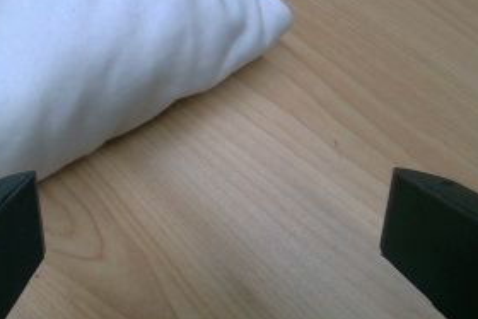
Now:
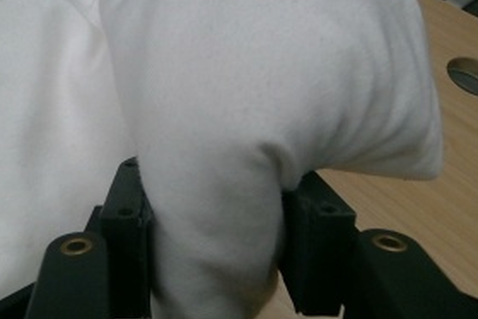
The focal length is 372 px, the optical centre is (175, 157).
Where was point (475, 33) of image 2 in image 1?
out of view
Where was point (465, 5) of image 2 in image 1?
out of view
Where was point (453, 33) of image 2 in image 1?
out of view
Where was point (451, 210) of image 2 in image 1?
out of view
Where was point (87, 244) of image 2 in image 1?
on the gripper
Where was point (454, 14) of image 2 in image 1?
out of view
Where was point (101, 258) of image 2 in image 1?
on the gripper
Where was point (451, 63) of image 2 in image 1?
out of view
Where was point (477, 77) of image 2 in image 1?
out of view
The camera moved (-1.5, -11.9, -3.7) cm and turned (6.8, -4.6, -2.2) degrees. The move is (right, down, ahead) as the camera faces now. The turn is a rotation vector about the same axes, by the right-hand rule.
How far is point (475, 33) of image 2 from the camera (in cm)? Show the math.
Match in image 1: out of view, so can't triangulate
Estimated depth ≈ 36.1 cm
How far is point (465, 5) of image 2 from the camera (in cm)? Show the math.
Match in image 1: out of view, so can't triangulate
Estimated depth ≈ 143.8 cm
